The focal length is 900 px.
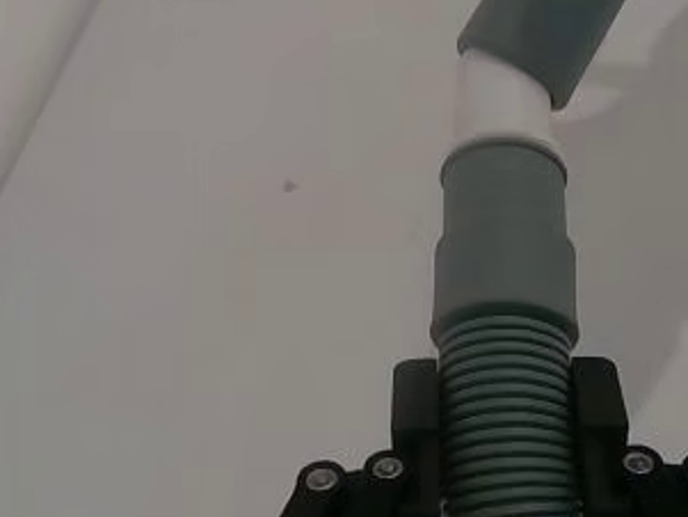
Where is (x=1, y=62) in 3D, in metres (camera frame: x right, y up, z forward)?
(-0.152, 0.087, 0.430)

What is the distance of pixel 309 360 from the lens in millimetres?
267

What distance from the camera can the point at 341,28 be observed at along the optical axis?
1.187 feet

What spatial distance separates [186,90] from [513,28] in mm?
225

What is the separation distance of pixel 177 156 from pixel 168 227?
35 millimetres

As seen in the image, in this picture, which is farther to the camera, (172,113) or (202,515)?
(172,113)

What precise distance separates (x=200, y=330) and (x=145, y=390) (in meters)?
0.024

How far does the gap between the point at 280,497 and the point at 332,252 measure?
8.2cm

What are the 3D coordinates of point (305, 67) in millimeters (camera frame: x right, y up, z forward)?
(-14, 73, 354)

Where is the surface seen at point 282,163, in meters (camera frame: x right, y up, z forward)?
(-0.021, 0.033, 0.324)

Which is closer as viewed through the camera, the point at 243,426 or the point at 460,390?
the point at 460,390

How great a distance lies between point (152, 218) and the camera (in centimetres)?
32.8

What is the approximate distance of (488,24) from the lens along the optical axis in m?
0.167

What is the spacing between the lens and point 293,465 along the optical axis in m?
0.246

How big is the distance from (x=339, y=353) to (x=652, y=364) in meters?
0.090

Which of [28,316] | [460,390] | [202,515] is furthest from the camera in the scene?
[28,316]

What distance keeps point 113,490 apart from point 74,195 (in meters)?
0.129

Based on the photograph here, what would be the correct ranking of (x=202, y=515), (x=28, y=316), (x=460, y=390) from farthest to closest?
(x=28, y=316) → (x=202, y=515) → (x=460, y=390)

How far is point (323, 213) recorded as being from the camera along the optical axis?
0.990ft

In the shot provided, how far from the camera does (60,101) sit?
39.0 cm

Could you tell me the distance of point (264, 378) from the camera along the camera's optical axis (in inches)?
10.55

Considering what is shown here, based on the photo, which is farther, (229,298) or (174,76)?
(174,76)

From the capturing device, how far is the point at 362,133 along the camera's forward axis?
32.1 centimetres
